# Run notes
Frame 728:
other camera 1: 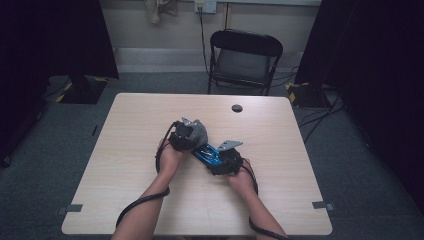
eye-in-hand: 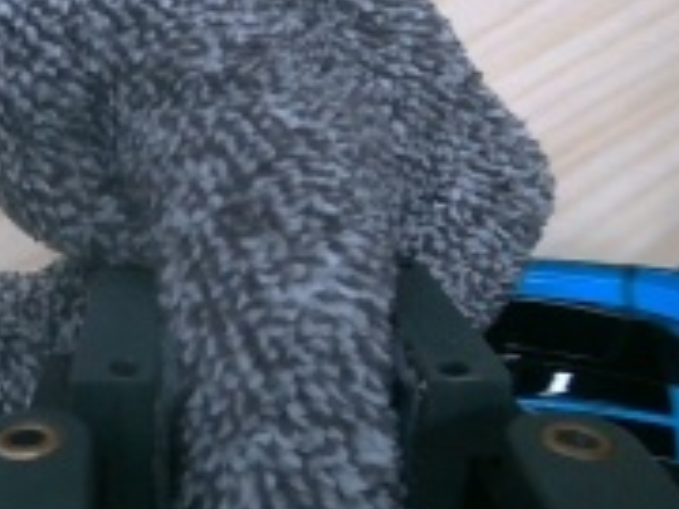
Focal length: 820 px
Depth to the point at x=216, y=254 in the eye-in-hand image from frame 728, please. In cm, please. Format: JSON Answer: {"answer_cm": 7.9}
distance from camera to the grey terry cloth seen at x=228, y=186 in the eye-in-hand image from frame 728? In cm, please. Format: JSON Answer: {"answer_cm": 8.1}
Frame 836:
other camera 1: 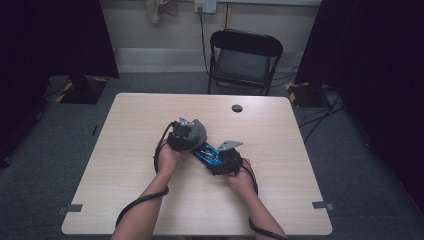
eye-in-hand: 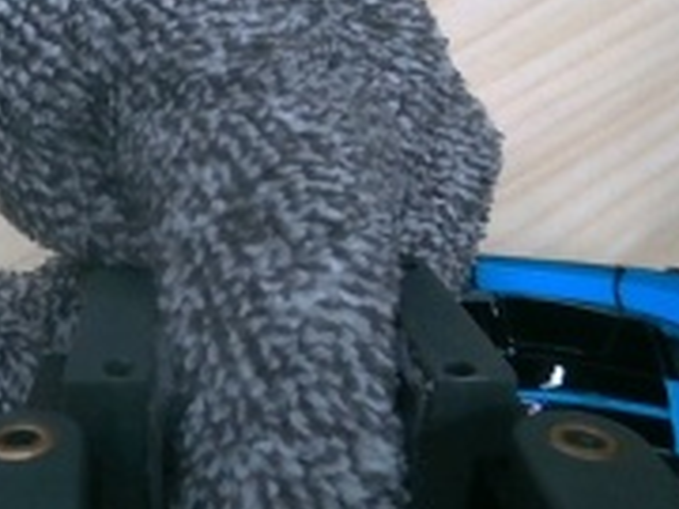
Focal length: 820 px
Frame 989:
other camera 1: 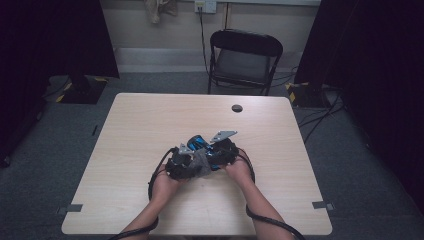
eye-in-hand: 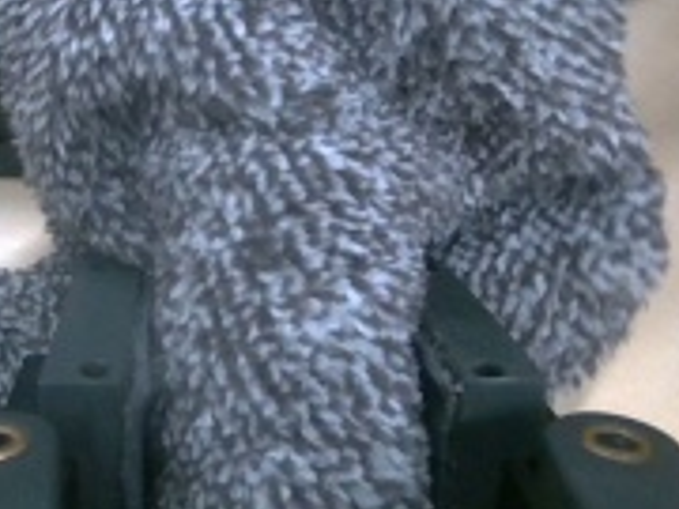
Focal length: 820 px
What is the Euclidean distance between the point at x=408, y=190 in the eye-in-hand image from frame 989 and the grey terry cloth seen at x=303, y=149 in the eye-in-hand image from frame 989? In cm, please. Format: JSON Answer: {"answer_cm": 1.1}
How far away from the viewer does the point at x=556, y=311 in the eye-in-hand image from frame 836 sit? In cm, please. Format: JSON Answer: {"answer_cm": 14.9}
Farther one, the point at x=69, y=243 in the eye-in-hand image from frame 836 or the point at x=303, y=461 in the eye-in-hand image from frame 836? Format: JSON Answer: {"answer": "point at x=69, y=243 in the eye-in-hand image from frame 836"}
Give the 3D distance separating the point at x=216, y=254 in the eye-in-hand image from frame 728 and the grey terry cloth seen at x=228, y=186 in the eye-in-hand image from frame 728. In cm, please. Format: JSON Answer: {"answer_cm": 0.7}
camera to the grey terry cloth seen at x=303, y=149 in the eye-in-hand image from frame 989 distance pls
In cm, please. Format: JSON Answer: {"answer_cm": 7.5}
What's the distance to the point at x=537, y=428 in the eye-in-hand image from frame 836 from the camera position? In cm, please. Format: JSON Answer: {"answer_cm": 7.6}
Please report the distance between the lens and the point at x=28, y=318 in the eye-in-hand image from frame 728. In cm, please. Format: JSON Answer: {"answer_cm": 9.9}
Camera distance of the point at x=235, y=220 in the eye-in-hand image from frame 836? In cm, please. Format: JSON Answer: {"answer_cm": 7.9}
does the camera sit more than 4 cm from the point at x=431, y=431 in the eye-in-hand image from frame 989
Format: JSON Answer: {"answer": true}
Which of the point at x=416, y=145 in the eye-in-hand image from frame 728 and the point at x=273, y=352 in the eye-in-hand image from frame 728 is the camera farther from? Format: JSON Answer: {"answer": "point at x=416, y=145 in the eye-in-hand image from frame 728"}
